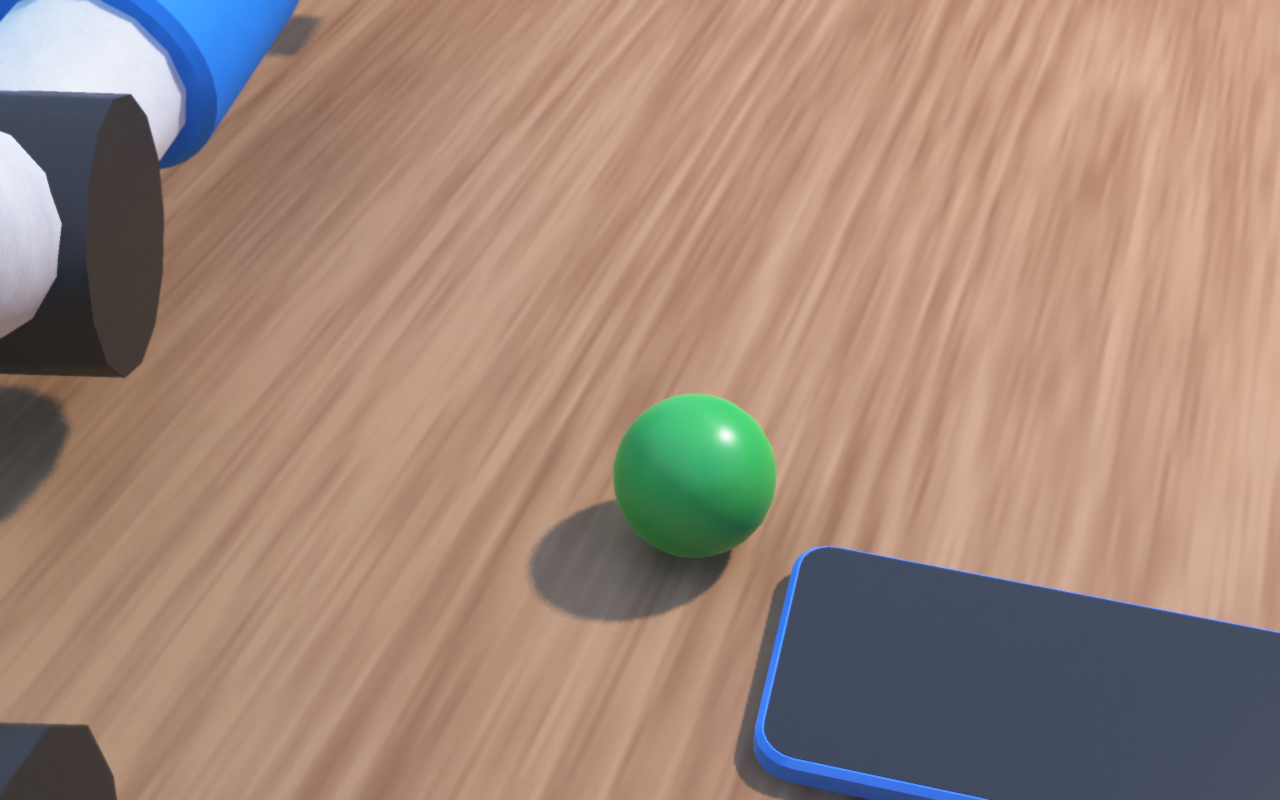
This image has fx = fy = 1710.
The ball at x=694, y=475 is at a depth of 43cm.
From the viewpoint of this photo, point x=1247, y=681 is 42cm away.
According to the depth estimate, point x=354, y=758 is 40cm from the camera.
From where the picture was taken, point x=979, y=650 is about 42cm away.
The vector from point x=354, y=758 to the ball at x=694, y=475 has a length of 11cm.
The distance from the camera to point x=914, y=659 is 42cm.
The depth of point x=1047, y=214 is 59cm.
